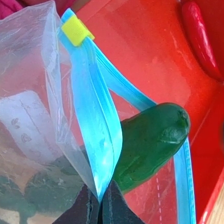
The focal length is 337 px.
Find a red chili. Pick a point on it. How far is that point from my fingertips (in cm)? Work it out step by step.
Where the fingertips would meet: at (100, 188), depth ≈ 14.9 cm
Red chili: at (200, 34), depth ≈ 56.6 cm
Forward = object depth - fingertip depth = 56.6 - 14.9 = 41.7 cm
Right of the fingertips ≈ 16.6 cm
Down from the fingertips ≈ -20.7 cm
Straight-line distance = √(forward² + right² + down²) = √(41.7² + 16.6² + (-20.7)²) = 49.4 cm
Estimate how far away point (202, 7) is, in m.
0.562
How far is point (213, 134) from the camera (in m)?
0.544
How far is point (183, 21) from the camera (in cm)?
57.8
